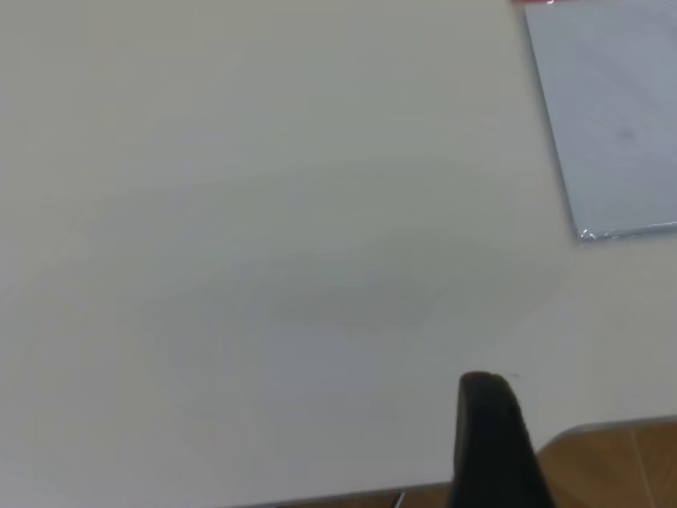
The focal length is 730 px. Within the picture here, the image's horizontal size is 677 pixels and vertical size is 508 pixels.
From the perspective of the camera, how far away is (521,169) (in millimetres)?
541

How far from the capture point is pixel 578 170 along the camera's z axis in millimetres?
534

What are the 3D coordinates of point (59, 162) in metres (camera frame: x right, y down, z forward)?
(-0.214, -0.070, 0.573)

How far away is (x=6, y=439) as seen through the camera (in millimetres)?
484

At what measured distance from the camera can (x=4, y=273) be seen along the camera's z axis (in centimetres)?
53.6

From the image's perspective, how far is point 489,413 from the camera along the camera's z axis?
107 mm

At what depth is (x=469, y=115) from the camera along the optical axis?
1.850 feet

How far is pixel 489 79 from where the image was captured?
1.890 ft

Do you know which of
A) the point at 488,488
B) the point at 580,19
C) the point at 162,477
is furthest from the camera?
the point at 580,19

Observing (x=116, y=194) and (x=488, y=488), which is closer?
(x=488, y=488)

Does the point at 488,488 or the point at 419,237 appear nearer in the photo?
the point at 488,488

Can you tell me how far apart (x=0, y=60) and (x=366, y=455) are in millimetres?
442

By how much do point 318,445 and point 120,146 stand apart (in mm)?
279

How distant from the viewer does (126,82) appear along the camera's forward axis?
601 millimetres

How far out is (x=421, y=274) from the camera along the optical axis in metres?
0.51

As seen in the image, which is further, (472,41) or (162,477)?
(472,41)

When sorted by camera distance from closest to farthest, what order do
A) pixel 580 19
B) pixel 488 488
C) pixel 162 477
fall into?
pixel 488 488 → pixel 162 477 → pixel 580 19

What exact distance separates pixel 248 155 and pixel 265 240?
7.5 centimetres

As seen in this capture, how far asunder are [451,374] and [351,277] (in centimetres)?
9.6

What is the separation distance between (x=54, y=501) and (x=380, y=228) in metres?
0.28

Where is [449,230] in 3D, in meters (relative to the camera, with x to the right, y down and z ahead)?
(0.080, -0.017, 0.524)

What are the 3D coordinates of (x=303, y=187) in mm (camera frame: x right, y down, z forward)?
(-26, -50, 548)

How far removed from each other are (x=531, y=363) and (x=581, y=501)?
3.151 feet
